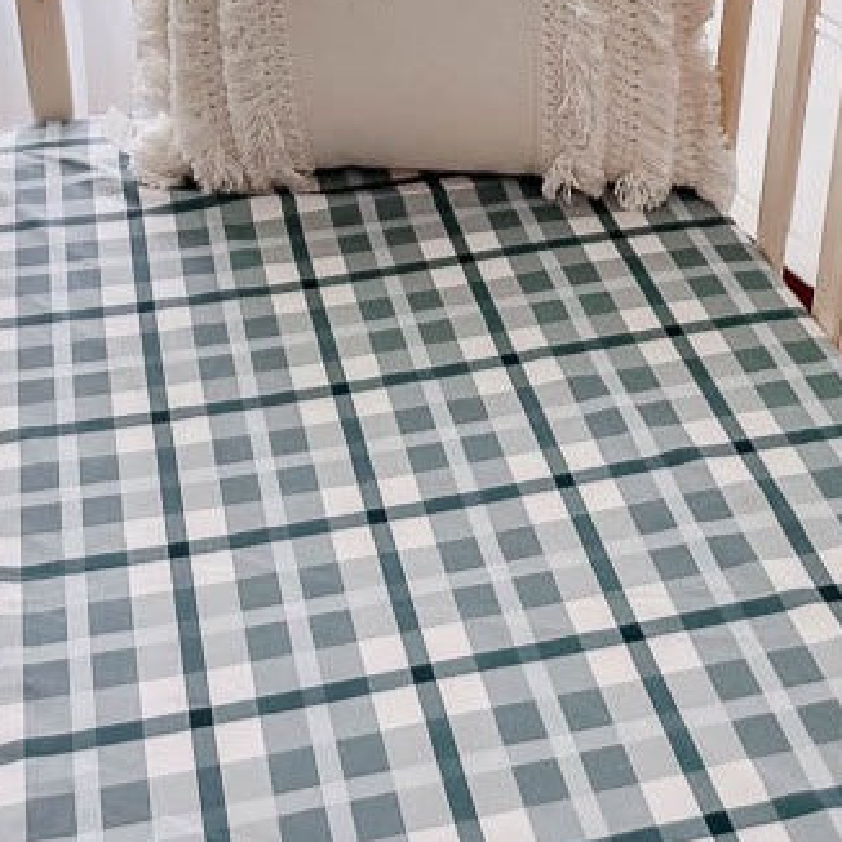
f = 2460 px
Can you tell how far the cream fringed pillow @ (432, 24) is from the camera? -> About 200.5 centimeters.
